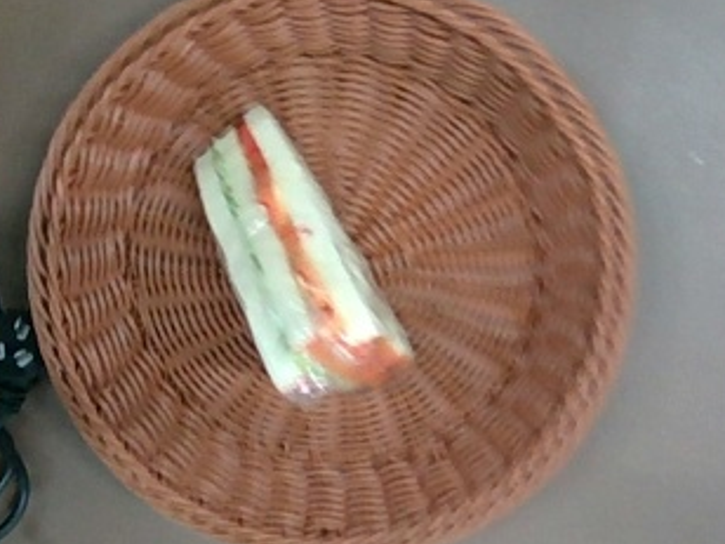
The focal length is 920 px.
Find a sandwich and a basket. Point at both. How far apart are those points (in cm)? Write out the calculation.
Sandwich: at (297, 253), depth ~ 39.7 cm
Basket: at (542, 342), depth ~ 48.1 cm
Difference in the image plane ~ 12.7 cm
Depth difference = 48.1 - 39.7 = 8.4 cm
Distance = sqrt(difference in the image plane**2 + depth difference**2) = sqrt(12.7**2 + 8.4**2) = 15.2 cm
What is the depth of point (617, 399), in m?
0.515
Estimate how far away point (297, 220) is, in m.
0.406
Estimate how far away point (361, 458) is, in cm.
50.3
